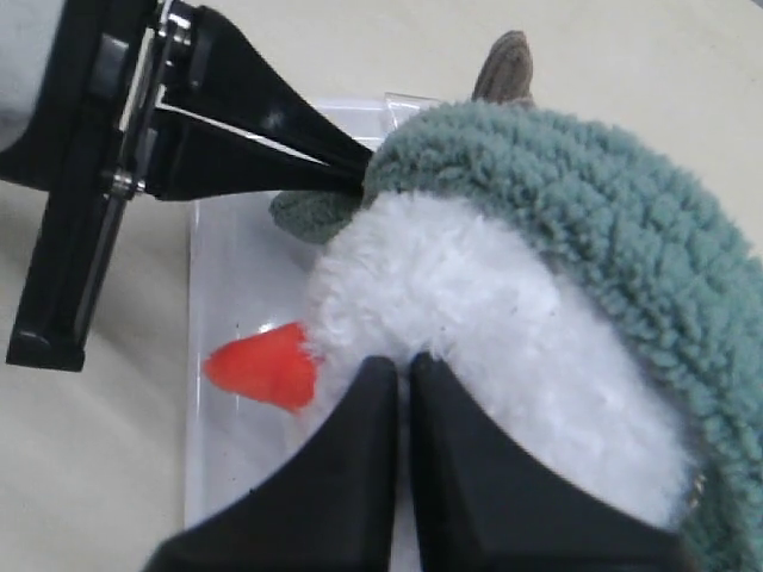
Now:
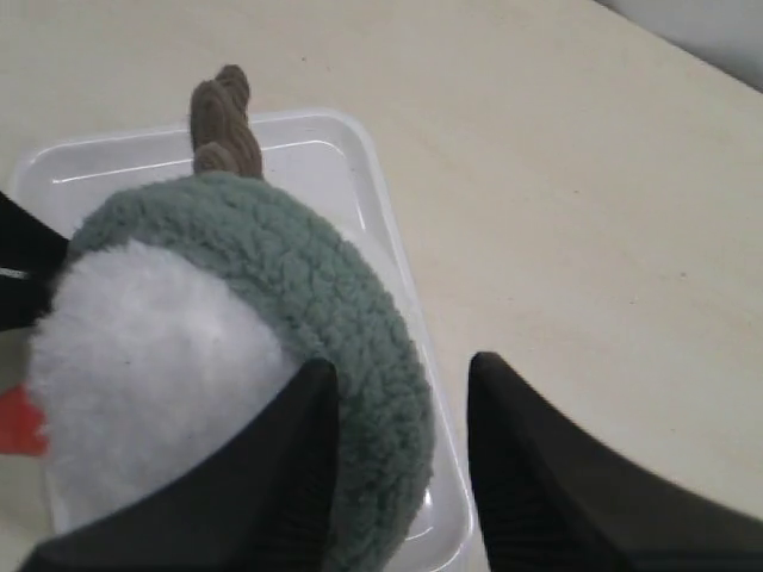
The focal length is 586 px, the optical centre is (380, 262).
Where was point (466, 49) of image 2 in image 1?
[667, 65]
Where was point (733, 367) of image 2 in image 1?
out of view
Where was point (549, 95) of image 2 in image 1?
[750, 128]
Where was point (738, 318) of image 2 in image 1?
out of view
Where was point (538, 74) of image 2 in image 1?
[740, 103]
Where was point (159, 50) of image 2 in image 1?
[354, 18]
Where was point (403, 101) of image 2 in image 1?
[596, 109]
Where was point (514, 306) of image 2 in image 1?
hidden
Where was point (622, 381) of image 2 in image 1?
out of view
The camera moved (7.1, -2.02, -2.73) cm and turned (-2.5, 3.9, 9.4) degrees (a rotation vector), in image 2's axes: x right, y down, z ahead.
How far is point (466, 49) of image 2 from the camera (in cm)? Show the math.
Same point in image 1: (667, 65)
Lens distortion: small
Corrected for the turn = (667, 65) rotated by (2.5, -3.9, -9.4) degrees = (586, 1)
Disparity in x = 586 - 466 = 120 px
Pixels from centre = 586 - 380 = 206 px
Depth = (focal length * move right - pixels from centre * move ahead) / disparity = (586 * 7.1 - 206 * (-2.73)) / 120 = (4160.6 - (-562.38)) / 120 = 4722.98 / 120 = 39.4 cm
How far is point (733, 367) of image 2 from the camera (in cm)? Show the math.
Same point in image 1: out of view, so can't triangulate
Depth by eye ≈ 37.7 cm
